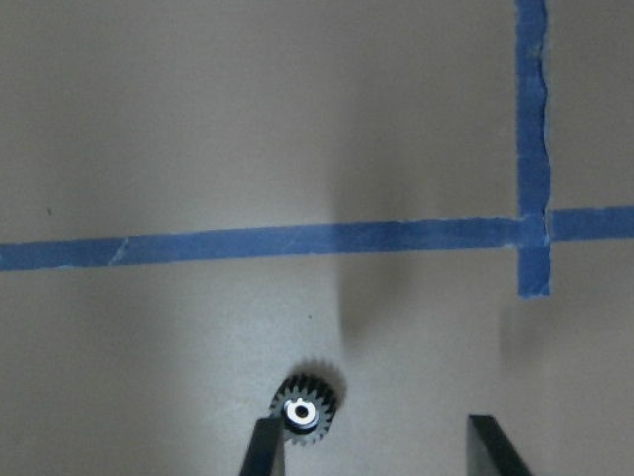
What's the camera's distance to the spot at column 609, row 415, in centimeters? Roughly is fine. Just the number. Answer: 18
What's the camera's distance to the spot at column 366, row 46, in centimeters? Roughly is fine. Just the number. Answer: 17
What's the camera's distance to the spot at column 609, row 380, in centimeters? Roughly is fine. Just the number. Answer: 18
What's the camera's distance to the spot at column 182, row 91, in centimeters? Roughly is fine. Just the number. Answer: 18
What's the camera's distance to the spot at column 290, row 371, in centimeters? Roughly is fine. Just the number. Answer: 20
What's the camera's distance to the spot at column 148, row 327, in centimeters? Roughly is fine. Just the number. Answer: 20
